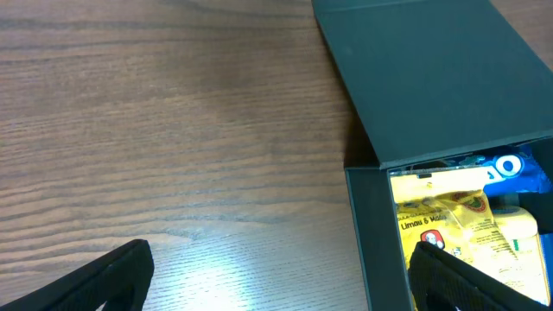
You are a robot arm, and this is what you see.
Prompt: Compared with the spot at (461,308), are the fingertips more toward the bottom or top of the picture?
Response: Top.

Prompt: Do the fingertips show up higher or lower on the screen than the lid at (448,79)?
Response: Lower.

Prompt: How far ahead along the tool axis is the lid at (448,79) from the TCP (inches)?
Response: 7.4in.

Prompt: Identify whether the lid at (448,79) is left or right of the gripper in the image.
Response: Right.

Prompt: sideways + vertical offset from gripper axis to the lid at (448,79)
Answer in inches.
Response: 6.0in right and 0.9in up.

